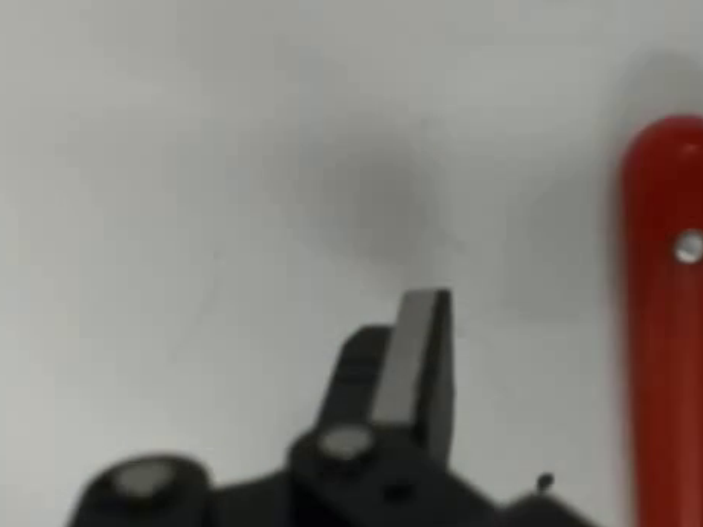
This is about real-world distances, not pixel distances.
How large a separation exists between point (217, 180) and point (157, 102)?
1.4 centimetres

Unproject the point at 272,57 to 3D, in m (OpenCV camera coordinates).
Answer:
(-0.011, -0.029, 0.159)

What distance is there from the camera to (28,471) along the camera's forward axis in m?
0.188

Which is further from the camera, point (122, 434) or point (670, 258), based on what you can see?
point (122, 434)

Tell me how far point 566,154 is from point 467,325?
0.030m

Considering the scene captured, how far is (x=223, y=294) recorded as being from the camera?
0.173 metres

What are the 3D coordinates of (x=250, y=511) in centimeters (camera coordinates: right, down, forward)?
(-0.9, 2.4, 11.2)

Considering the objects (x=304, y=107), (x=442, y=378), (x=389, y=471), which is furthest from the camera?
(x=304, y=107)

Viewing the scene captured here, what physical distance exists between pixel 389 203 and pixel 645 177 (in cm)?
3.8

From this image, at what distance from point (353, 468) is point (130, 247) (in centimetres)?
7.3

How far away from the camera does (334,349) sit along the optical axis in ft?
0.569

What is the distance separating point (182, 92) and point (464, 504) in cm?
8.2

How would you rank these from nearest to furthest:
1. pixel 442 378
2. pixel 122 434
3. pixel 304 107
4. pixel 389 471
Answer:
pixel 389 471 < pixel 442 378 < pixel 304 107 < pixel 122 434

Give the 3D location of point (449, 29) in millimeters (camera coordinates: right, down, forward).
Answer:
(13, -32, 154)

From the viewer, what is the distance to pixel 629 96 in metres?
0.153

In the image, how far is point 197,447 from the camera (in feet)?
0.599

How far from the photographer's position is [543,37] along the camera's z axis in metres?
0.152

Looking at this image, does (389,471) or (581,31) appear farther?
(581,31)

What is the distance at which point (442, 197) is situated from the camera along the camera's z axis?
16.2 centimetres

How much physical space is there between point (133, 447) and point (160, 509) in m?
0.078

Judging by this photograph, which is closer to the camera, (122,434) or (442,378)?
(442,378)

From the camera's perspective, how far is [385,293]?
0.169m

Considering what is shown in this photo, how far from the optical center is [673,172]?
14.7 centimetres
